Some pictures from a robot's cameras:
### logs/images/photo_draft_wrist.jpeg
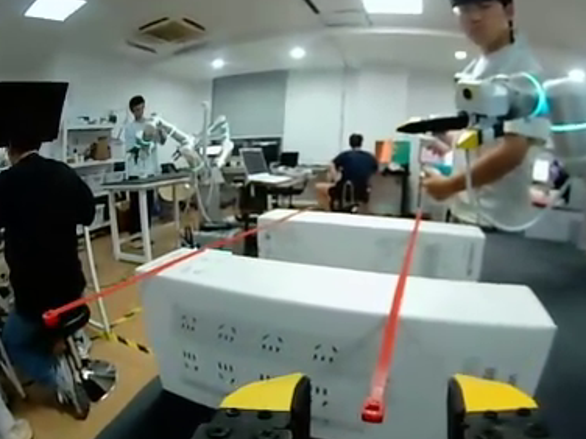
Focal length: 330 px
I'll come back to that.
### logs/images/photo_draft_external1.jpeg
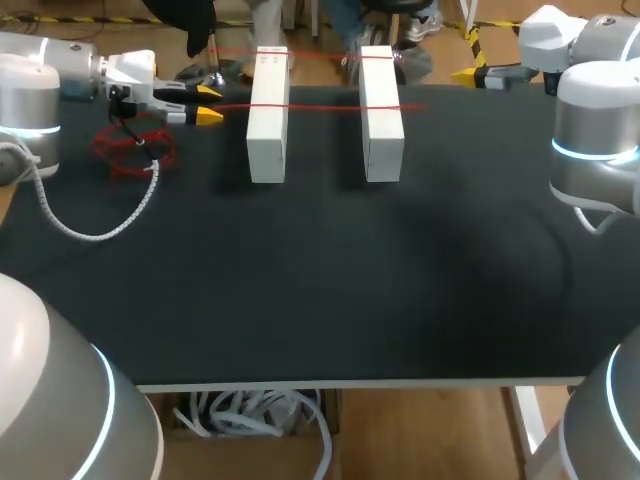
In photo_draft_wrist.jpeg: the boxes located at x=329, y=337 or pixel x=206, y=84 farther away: Pixel x=206, y=84.
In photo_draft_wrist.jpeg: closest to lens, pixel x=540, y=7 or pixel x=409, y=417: Pixel x=409, y=417.
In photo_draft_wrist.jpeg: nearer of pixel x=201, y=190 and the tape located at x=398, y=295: The tape located at x=398, y=295.
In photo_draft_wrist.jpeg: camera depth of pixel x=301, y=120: 535.4 centimetres.
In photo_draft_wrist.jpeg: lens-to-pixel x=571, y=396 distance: 18.2 centimetres.
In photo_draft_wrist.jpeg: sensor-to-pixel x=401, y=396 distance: 16.5 centimetres.
